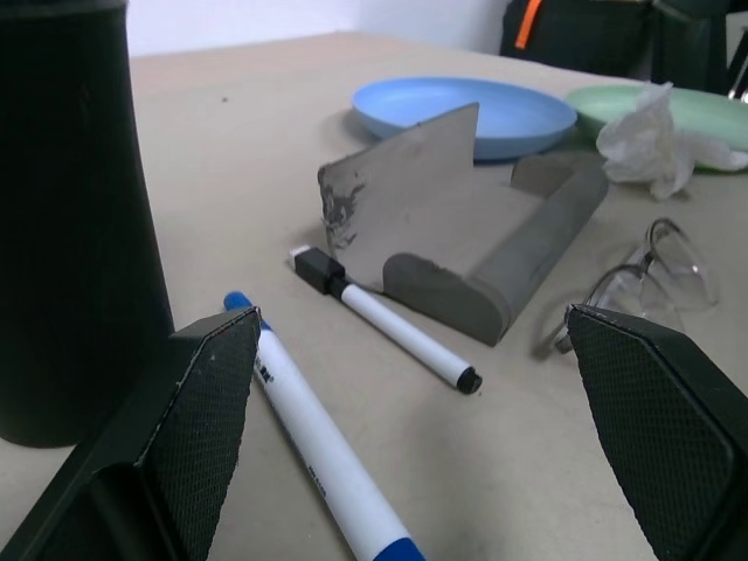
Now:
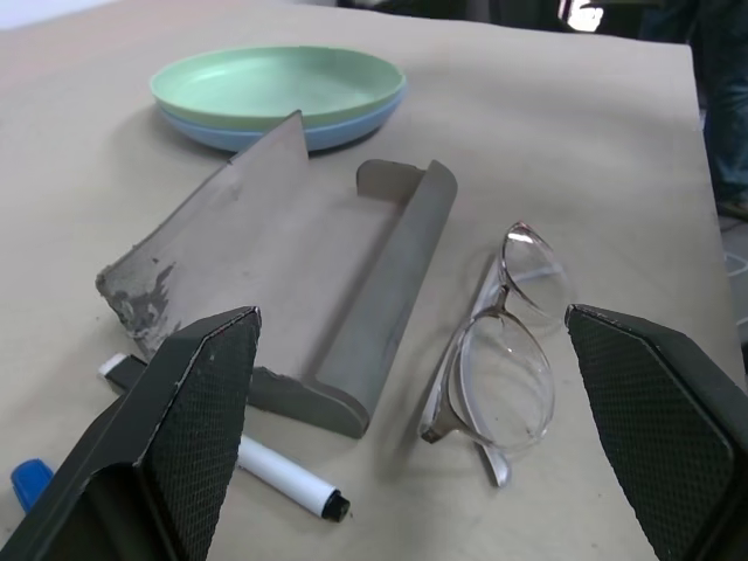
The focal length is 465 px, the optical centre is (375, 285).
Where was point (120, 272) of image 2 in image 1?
[334, 171]
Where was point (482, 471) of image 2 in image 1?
hidden
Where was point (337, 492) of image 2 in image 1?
[471, 369]
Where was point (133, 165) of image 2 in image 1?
[320, 140]
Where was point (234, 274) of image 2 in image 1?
[400, 216]
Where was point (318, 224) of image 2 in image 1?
[471, 202]
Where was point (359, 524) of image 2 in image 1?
[486, 400]
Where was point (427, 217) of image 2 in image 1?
[578, 199]
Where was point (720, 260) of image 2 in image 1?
out of view
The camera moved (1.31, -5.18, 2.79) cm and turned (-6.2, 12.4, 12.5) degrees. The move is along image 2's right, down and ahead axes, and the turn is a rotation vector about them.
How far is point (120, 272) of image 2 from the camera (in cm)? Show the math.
In image 1: (334, 171)
Lens distortion: small
Corrected for the turn = (334, 171) rotated by (6.2, -12.4, -12.5) degrees = (194, 133)
Parallax in y = 133 − 272 = -139 px
Pixels from centre = 133 − 285 = -152 px
Depth = (focal length × move down − pixels from centre × move ahead) / parallax = (465 × (-5.18) − (-152) × 2.79) / (-139) = (-2408.7 − (-424.08)) / (-139) = -1984.62 / (-139) = 14.3 cm
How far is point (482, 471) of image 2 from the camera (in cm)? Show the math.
In image 1: hidden, so can't triangulate
Depth by eye ≈ 14.2 cm
